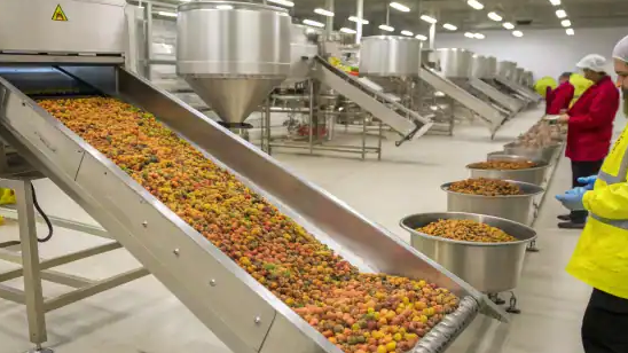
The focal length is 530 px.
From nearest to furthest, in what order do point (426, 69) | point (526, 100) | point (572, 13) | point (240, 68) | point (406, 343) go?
point (406, 343) < point (240, 68) < point (426, 69) < point (526, 100) < point (572, 13)

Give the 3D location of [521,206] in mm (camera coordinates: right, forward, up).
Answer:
(1327, 3424, -194)

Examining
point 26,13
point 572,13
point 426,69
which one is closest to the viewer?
point 26,13

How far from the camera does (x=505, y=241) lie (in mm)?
2725

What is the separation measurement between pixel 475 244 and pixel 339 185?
4.13m

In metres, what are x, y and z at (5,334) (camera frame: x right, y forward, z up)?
(-1.63, 2.80, -0.83)

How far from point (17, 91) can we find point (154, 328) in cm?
139

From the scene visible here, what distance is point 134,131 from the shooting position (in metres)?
2.88

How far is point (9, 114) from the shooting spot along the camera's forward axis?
246 cm

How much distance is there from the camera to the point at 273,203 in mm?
2832

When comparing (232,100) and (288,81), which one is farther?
(288,81)

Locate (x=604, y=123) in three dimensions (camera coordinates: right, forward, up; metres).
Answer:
(2.41, 4.47, 0.44)

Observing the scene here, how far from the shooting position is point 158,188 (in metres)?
2.43

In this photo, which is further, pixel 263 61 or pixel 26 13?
pixel 263 61

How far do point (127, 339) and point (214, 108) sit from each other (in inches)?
99.7

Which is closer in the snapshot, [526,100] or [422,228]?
[422,228]

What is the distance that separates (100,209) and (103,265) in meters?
1.86

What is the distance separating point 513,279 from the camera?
2.64 meters

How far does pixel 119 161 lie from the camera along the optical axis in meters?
2.51

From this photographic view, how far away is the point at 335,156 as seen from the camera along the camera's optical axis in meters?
8.92

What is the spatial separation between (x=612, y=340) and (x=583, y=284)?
1.71 metres

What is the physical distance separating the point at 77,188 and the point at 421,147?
8.68 meters

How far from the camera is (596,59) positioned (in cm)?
440
